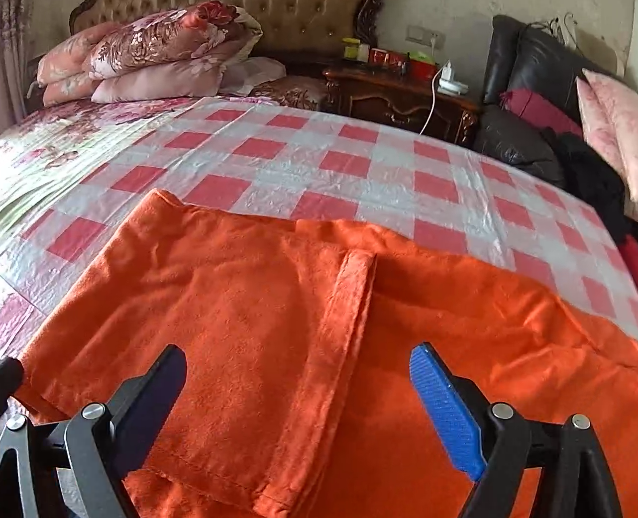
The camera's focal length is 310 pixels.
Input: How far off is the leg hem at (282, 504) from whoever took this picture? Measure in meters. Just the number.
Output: 0.110
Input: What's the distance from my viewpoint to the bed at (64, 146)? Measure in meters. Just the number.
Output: 0.688
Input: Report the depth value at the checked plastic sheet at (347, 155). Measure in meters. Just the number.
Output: 0.383
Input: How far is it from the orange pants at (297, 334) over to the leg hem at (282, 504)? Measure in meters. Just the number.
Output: 0.098
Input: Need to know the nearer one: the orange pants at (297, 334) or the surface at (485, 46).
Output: orange pants at (297, 334)
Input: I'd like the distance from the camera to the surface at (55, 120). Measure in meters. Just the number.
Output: 0.891
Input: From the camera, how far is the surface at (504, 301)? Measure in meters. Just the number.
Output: 0.201
